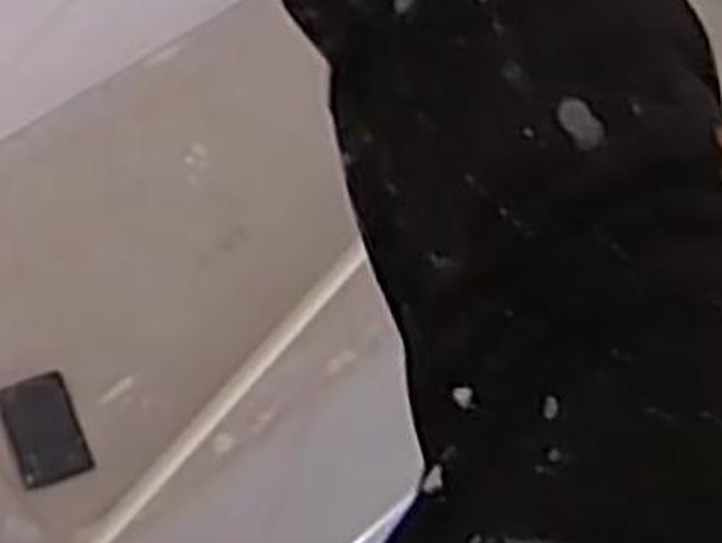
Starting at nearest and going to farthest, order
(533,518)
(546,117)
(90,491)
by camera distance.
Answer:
(533,518) < (546,117) < (90,491)

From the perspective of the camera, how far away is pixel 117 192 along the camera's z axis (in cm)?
149.0

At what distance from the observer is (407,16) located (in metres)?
0.31

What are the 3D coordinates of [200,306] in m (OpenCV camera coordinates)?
(-0.178, 0.039, 1.492)

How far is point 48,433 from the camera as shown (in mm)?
1390

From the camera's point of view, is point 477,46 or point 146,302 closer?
point 477,46

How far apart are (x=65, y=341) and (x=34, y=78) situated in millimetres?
288

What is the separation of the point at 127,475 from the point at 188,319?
0.20 m

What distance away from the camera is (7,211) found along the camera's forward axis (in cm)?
148.0

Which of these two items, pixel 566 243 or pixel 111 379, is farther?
pixel 111 379

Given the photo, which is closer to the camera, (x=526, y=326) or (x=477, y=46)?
(x=526, y=326)

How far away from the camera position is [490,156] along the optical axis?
28.6 centimetres

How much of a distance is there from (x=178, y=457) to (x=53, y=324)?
23.0 centimetres

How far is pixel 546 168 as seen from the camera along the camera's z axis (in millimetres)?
278

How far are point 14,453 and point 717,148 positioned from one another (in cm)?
119.6

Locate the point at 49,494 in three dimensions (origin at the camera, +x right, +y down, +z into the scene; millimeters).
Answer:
(-315, 225, 1358)

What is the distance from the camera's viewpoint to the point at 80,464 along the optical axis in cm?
137.7

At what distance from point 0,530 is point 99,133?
441mm

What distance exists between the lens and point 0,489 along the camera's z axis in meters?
1.36

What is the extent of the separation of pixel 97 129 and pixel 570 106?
1.25 m

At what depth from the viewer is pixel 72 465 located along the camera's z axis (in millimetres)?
1374

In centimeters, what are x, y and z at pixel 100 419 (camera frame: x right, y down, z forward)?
(-27.2, 15.5, 140.5)

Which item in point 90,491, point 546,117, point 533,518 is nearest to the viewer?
point 533,518
